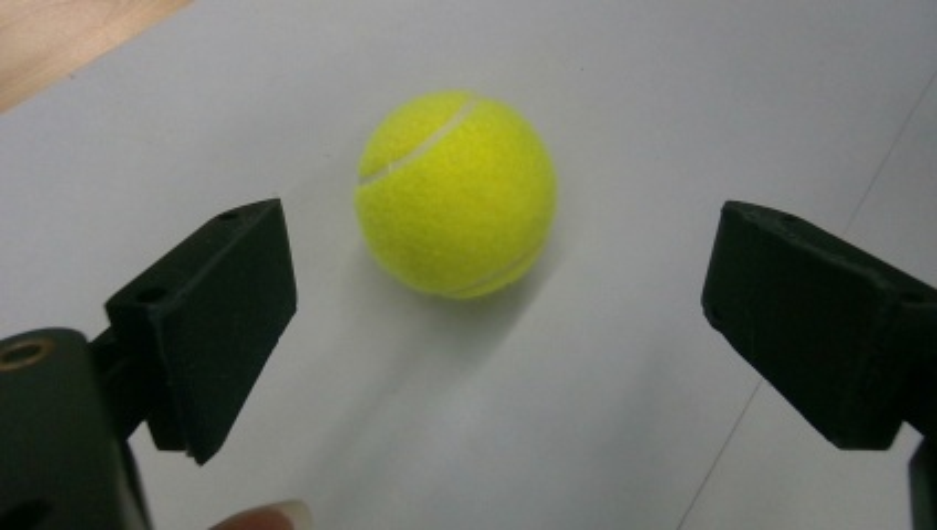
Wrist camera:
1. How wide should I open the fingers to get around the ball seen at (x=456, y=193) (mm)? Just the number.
60
